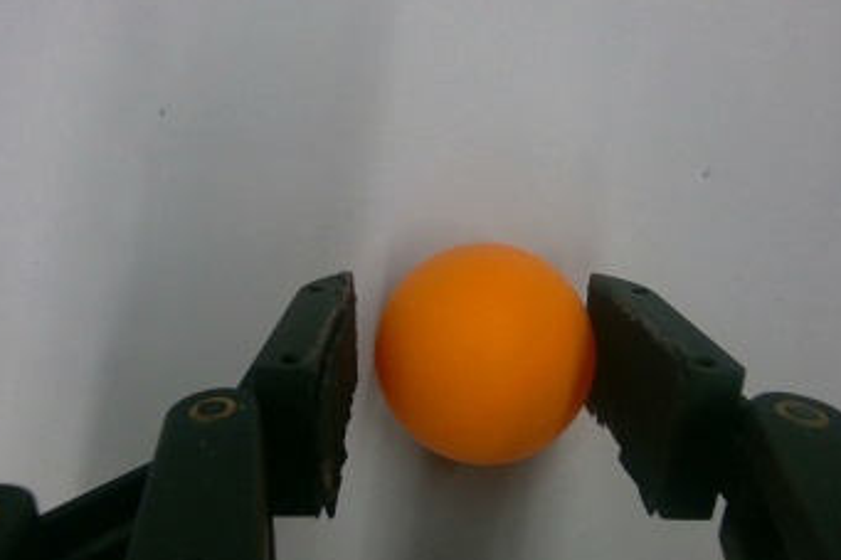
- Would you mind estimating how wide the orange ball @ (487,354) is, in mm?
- Close to 34 millimeters.
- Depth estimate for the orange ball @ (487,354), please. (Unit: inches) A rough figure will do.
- Roughly 3 inches from the viewpoint.
